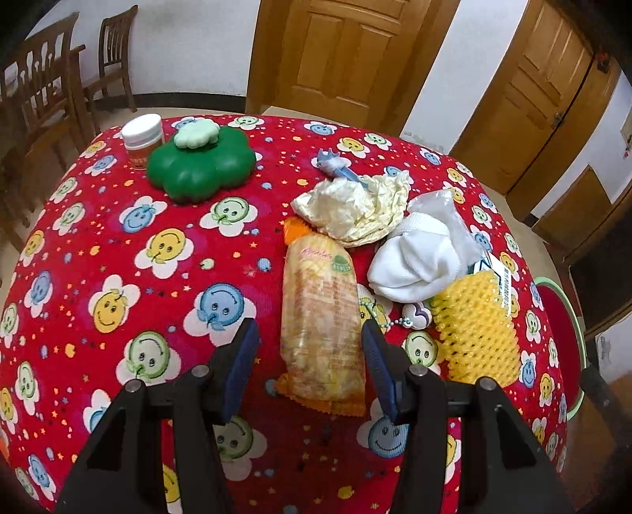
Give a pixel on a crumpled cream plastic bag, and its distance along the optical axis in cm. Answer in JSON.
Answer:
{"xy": [355, 206], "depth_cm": 13.4}

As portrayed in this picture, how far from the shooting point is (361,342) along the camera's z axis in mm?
112

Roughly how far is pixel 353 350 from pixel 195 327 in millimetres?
84

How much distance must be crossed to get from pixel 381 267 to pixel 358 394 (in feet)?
0.233

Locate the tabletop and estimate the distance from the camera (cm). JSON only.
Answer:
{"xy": [118, 245], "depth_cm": 13.0}

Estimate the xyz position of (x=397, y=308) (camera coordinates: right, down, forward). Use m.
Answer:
(0.055, 0.031, 0.149)

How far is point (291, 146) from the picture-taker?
22.4 centimetres

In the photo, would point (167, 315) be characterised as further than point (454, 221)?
No

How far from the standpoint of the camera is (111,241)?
13.0cm

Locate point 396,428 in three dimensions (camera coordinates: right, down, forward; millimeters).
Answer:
(46, 92, 106)

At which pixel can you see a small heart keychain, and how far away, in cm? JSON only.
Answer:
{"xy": [416, 316], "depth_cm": 13.5}

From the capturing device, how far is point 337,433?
3.98 inches

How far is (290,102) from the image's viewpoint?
1403 mm

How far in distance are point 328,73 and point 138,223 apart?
1581mm

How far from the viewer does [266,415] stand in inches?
3.97

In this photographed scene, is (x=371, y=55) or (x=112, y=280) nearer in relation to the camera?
(x=112, y=280)

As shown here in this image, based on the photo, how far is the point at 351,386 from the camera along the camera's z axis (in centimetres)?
10.2

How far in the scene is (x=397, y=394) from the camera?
0.067 m

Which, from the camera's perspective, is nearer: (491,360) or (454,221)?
(491,360)

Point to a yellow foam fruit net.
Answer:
(473,332)

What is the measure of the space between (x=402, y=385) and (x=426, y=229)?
9.1cm

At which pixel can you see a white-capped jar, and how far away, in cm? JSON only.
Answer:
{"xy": [142, 138], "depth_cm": 15.0}

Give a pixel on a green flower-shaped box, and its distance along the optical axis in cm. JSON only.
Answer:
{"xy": [201, 166], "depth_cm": 15.7}
